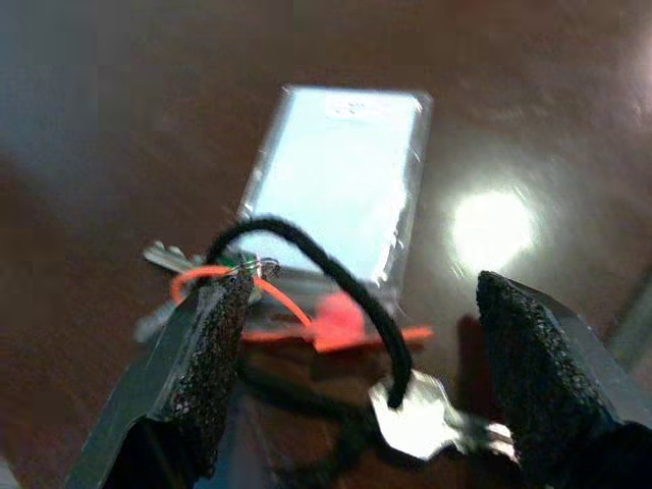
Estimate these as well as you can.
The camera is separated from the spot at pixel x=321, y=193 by 160 mm.
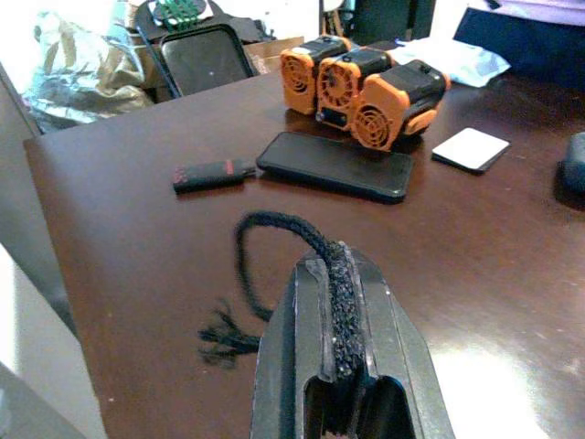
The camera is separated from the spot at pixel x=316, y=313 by 77 mm.
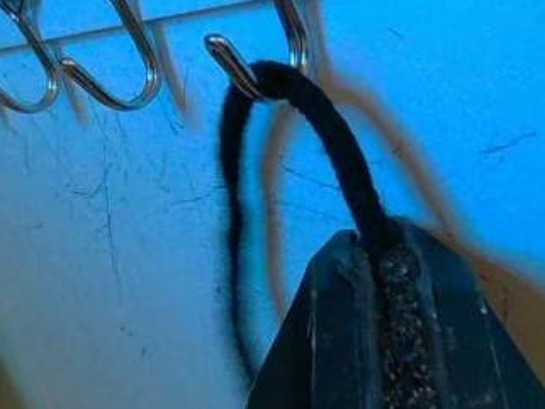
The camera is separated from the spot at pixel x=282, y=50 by 110 mm.
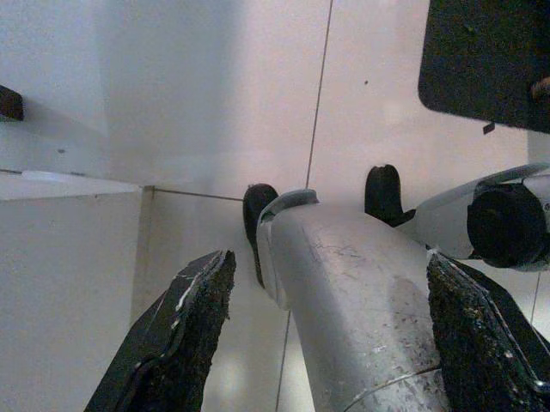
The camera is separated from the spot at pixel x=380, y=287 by 138 mm.
